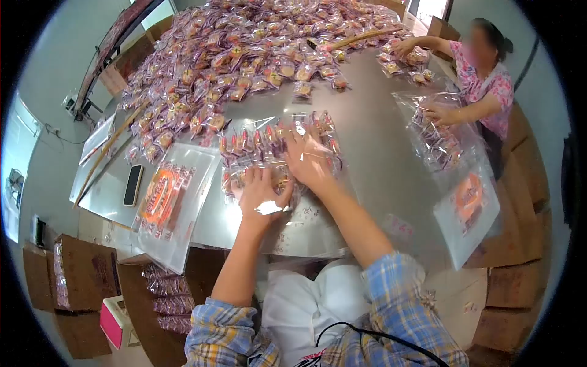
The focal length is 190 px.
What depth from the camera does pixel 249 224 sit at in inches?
14.13

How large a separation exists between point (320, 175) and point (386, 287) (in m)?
0.249

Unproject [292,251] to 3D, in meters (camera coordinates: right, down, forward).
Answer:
(0.007, 0.171, 0.442)

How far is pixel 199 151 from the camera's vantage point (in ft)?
1.893

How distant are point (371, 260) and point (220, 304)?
0.286 m

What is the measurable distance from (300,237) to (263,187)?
0.157m

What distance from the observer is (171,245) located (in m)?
0.456

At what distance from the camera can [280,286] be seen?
46.8 centimetres

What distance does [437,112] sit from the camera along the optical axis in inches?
19.61

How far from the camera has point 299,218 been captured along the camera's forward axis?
1.563ft

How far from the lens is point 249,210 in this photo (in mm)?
375

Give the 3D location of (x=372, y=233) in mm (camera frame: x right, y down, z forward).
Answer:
(150, 94, 309)

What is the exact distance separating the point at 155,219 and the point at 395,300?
65.7 cm

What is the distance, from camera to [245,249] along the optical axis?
324 millimetres

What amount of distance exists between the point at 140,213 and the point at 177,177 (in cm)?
20.2

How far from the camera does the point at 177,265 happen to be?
43.0cm

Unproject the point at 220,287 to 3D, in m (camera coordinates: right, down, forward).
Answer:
(-0.128, 0.194, 0.291)

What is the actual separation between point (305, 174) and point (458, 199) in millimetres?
537
